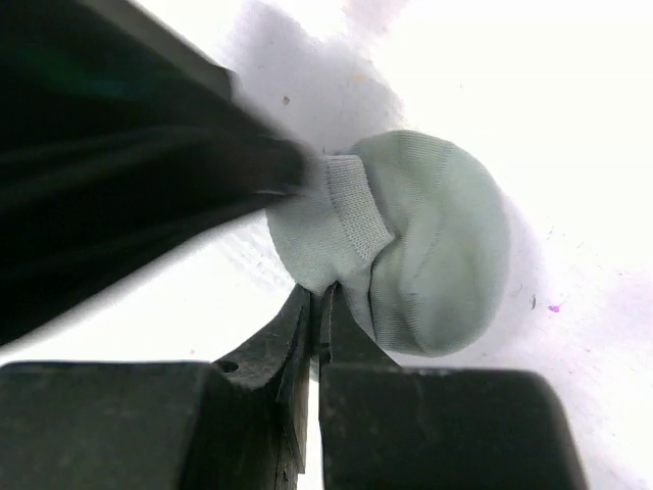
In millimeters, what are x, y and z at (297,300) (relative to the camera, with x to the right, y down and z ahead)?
(-11, 18, 122)

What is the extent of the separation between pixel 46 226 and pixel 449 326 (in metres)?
0.111

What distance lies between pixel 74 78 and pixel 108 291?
3.9 cm

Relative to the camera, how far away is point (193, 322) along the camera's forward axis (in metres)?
0.191

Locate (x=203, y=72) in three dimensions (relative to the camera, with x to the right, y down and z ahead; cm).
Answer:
(-2.3, -3.0, 7.1)

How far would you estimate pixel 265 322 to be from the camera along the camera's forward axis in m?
0.177

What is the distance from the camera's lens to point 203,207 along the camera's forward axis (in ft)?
0.286

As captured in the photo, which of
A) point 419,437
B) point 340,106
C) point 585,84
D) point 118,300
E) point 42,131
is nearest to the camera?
point 419,437

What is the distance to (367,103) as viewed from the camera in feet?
0.476

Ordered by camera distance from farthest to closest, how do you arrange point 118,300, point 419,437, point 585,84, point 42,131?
point 118,300
point 585,84
point 42,131
point 419,437

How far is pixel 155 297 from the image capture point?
0.644 feet

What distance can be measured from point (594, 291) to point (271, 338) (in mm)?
108

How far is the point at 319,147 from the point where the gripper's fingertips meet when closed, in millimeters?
55

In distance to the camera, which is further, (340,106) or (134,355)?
(134,355)

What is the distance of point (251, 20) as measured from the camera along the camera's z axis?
0.154 metres

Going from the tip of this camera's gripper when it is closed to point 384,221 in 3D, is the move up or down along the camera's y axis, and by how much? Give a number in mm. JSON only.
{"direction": "up", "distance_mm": 26}

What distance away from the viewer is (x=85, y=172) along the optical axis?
68 millimetres

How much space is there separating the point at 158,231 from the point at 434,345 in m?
0.092

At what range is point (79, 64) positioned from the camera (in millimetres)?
60

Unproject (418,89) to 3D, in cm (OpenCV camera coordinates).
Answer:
(2.9, -5.3, 13.8)

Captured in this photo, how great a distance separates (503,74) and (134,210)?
0.117 metres

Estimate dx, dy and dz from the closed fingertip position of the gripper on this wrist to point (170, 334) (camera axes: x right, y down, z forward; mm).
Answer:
(-76, 27, 48)

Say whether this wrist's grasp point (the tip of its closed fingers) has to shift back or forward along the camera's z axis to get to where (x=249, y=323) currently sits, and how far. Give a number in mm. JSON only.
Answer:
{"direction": "forward", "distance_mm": 31}

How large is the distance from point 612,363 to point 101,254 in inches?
6.09

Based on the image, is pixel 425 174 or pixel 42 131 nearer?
pixel 42 131

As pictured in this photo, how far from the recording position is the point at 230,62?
0.526ft

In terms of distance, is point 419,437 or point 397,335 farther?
point 397,335
